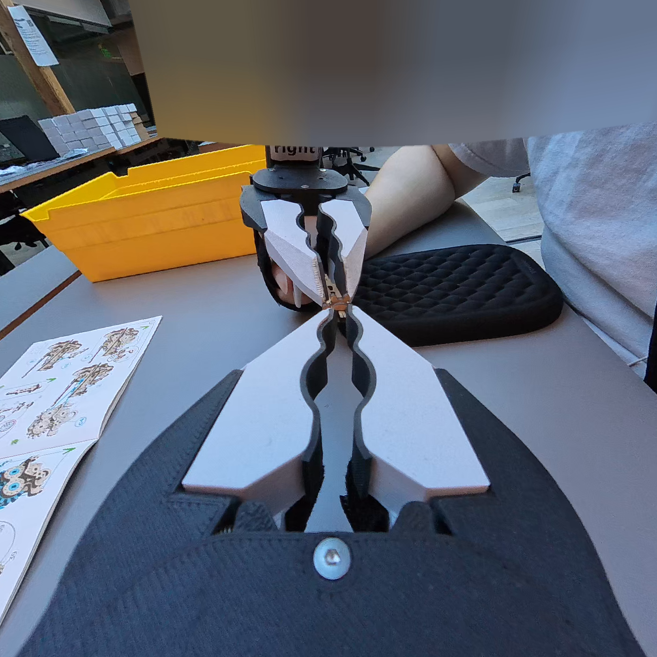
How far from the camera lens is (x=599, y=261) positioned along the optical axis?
21.2 cm

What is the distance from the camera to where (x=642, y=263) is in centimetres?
18.8

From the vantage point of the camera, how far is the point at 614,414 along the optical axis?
0.564 feet

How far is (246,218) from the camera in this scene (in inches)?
8.31

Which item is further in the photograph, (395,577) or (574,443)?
(574,443)

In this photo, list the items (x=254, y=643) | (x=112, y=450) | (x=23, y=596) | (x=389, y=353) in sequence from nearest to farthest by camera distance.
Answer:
(x=254, y=643) < (x=389, y=353) < (x=23, y=596) < (x=112, y=450)

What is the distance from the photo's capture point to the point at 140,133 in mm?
2979

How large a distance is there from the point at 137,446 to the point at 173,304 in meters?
0.19

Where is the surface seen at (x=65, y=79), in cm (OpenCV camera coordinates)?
(-385.9, -365.9, 500.7)

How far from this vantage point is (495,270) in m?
0.28

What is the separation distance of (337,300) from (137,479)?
4.43 inches

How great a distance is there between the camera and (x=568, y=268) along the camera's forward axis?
0.813 ft

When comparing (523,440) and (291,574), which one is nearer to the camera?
(291,574)

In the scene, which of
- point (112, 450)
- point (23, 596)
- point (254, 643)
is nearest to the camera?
point (254, 643)

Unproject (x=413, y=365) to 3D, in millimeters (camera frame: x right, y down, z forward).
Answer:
(26, 11, 96)

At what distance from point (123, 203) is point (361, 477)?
0.44 m

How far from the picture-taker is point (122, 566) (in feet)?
0.17

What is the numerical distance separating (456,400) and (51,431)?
0.29 metres

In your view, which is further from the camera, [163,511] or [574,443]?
[574,443]

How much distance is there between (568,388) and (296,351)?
185 millimetres

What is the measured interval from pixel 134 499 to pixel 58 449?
233 millimetres

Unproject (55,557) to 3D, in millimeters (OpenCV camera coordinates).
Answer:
(-145, 123, 174)

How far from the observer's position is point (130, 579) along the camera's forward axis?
5.2 centimetres
